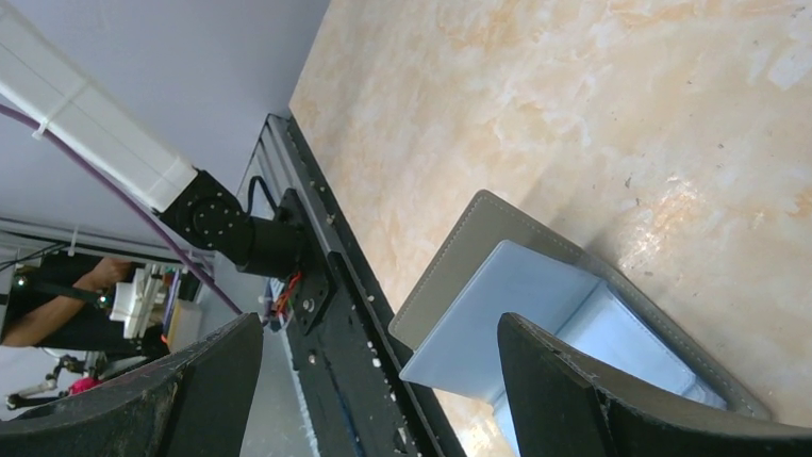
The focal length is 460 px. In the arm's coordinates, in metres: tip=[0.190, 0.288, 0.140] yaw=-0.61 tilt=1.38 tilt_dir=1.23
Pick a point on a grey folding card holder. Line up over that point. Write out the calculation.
Grey folding card holder: at (493, 223)
Going straight down, the gripper lands at: (597, 359)
Gap right in the image ~ -0.016 m
Gap up in the image ~ 0.065 m
Image right, in the arm's axes = (cos(yaw), sin(yaw)) = (cos(-0.61), sin(-0.61)) = (0.820, -0.573)
Image up, in the arm's axes = (-sin(yaw), cos(yaw)) = (0.573, 0.820)
Move = gap right * image right + gap up * image up = -0.016 * (0.820, -0.573) + 0.065 * (0.573, 0.820) = (0.024, 0.062) m
Target = tip + move = (0.190, 0.288) + (0.024, 0.062) = (0.214, 0.350) m
Length of the move = sqrt(0.024**2 + 0.062**2) = 0.066 m
Lined up before moving (within 0.02 m)? 0.066 >= 0.02, so no
